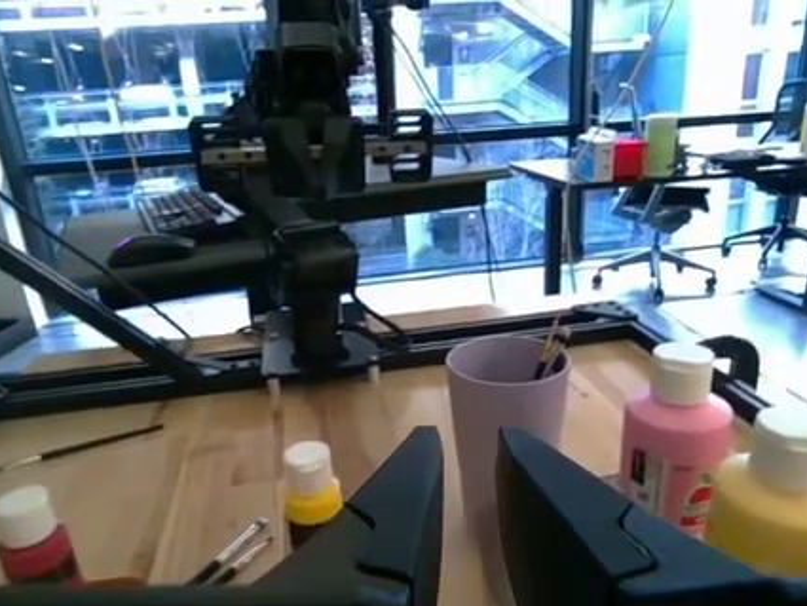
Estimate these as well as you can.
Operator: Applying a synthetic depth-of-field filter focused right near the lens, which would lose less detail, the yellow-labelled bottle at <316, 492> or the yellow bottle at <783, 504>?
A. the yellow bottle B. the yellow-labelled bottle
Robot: A. the yellow bottle
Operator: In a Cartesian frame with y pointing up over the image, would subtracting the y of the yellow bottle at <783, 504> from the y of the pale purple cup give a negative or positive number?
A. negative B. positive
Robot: B. positive
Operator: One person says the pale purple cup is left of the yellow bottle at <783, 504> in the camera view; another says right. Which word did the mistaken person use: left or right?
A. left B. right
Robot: B. right
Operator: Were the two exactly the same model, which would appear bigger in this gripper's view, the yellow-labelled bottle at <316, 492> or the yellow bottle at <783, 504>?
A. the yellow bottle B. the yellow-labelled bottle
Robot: A. the yellow bottle
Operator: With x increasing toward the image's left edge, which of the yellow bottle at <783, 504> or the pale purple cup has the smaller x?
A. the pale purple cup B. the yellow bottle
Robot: B. the yellow bottle
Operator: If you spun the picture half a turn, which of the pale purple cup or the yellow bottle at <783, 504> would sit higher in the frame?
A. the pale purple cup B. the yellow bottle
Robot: B. the yellow bottle
